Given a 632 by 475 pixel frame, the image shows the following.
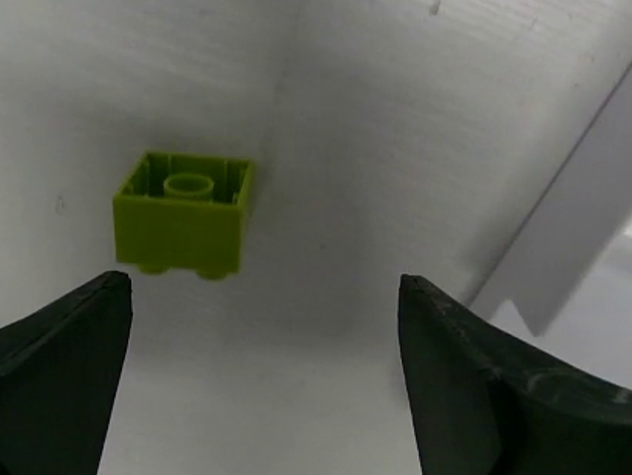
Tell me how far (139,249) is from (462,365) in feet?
0.287

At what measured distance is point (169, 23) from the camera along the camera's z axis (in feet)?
0.507

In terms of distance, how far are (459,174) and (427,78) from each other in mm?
30

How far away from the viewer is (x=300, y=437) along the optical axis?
0.728 ft

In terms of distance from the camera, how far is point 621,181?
145 millimetres

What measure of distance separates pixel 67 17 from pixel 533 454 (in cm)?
14.8

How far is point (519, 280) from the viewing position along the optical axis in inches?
6.80

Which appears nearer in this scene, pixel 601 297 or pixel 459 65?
pixel 459 65

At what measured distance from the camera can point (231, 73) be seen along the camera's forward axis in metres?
0.161

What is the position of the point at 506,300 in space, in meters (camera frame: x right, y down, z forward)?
(0.054, 0.018, 0.176)

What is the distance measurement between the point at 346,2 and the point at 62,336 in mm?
105

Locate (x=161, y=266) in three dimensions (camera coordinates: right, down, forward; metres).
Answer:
(-0.039, 0.007, 0.153)

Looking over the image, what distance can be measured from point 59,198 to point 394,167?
10.0 cm

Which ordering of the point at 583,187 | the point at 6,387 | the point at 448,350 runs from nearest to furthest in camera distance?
the point at 6,387
the point at 448,350
the point at 583,187

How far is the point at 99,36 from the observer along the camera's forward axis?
156mm

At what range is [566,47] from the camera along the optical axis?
0.517 feet

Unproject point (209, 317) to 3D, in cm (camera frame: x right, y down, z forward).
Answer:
(-3.5, 2.6, 19.7)

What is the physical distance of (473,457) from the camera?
0.092 metres

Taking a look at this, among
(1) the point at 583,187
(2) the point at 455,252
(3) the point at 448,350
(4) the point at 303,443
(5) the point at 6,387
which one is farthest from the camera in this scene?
(4) the point at 303,443

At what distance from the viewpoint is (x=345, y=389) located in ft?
0.692

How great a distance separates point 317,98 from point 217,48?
0.098ft

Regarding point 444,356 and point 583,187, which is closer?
point 444,356

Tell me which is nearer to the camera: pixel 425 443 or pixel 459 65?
pixel 425 443
